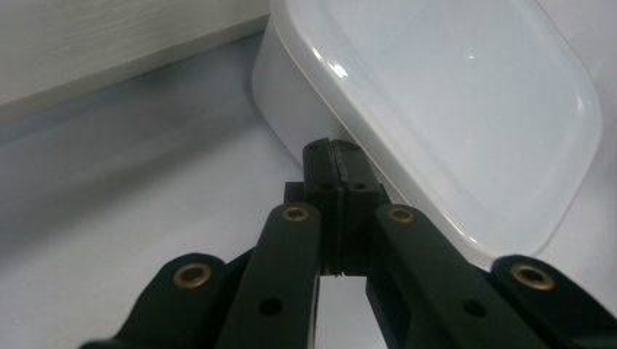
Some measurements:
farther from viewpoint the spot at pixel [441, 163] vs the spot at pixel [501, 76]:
spot at pixel [501, 76]
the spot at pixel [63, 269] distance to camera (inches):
4
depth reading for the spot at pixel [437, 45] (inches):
4
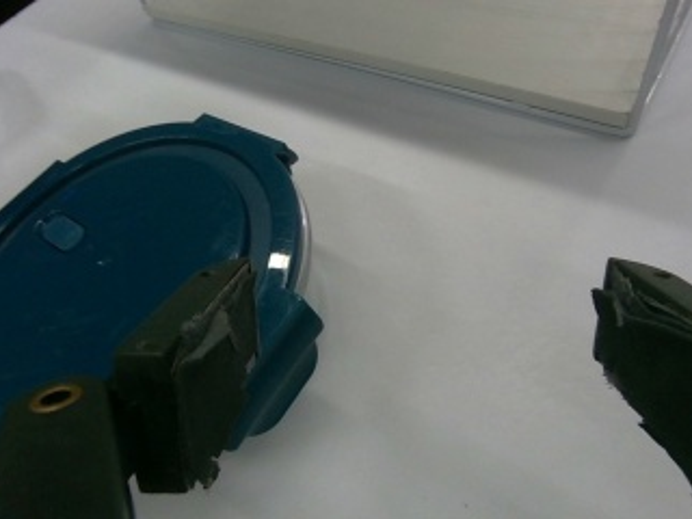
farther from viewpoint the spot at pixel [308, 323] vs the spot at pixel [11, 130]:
spot at pixel [11, 130]
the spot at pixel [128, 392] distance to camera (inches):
3
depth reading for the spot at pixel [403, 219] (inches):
9
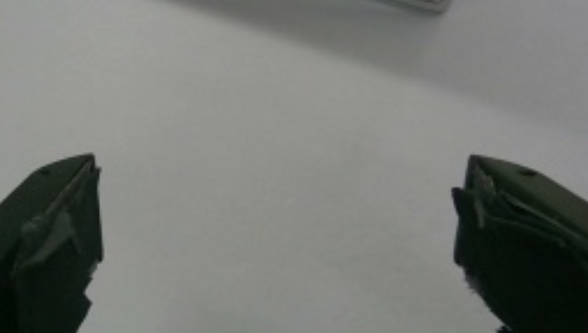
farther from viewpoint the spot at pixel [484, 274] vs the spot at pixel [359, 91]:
spot at pixel [359, 91]
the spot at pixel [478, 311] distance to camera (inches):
7
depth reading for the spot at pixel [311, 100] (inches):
9
